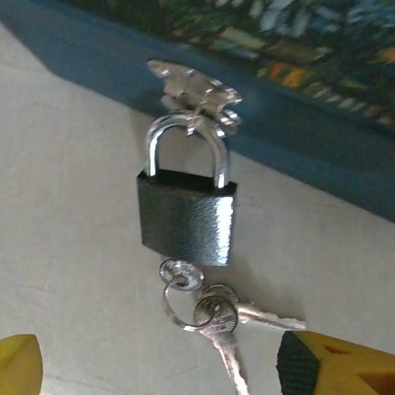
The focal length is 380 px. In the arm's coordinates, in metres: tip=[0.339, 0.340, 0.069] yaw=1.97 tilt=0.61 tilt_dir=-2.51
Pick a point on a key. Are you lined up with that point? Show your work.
Key: pixel (180, 275)
Where the gripper would land if lowered straight down: (182, 321)
Error right in the image ≈ 0.000 m
Error up in the image ≈ 0.017 m
Image right, in the arm's axes = (cos(yaw), sin(yaw)) = (cos(1.97), sin(1.97)) = (-0.389, 0.921)
Image up, in the arm's axes = (-sin(yaw), cos(yaw)) = (-0.921, -0.389)
Move = error right × image right + error up × image up = 0.000 × (-0.389, 0.921) + 0.017 × (-0.921, -0.389) = (-0.016, -0.007) m
Goal = tip + move = (0.339, 0.340) + (-0.016, -0.007) = (0.323, 0.333) m
Distance to move = √((-0.016)² + (-0.007)²) = 0.017 m
Lined up (within 0.02 m)? 0.017 < 0.02, so yes
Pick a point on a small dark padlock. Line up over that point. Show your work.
Small dark padlock: pixel (187, 216)
Where the gripper would land if lowered straight down: (182, 321)
Error right in the image ≈ 0.006 m
Error up in the image ≈ 0.037 m
Image right, in the arm's axes = (cos(yaw), sin(yaw)) = (cos(1.97), sin(1.97)) = (-0.389, 0.921)
Image up, in the arm's axes = (-sin(yaw), cos(yaw)) = (-0.921, -0.389)
Move = error right × image right + error up × image up = 0.006 × (-0.389, 0.921) + 0.037 × (-0.921, -0.389) = (-0.036, -0.009) m
Goal = tip + move = (0.339, 0.340) + (-0.036, -0.009) = (0.303, 0.331) m
Distance to move = √((-0.036)² + (-0.009)²) = 0.037 m
Lined up to begin with (within 0.02 m)? 0.037 ≥ 0.02, so no
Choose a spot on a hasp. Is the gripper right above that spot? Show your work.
Hasp: pixel (195, 92)
Where the gripper would land if lowered straight down: (182, 321)
Error right in the image ≈ 0.011 m
Error up in the image ≈ 0.064 m
Image right, in the arm's axes = (cos(yaw), sin(yaw)) = (cos(1.97), sin(1.97)) = (-0.389, 0.921)
Image up, in the arm's axes = (-sin(yaw), cos(yaw)) = (-0.921, -0.389)
Move = error right × image right + error up × image up = 0.011 × (-0.389, 0.921) + 0.064 × (-0.921, -0.389) = (-0.063, -0.015) m
Goal = tip + move = (0.339, 0.340) + (-0.063, -0.015) = (0.276, 0.325) m
Distance to move = √((-0.063)² + (-0.015)²) = 0.065 m
Lined up (within 0.02 m)? 0.065 ≥ 0.02, so no
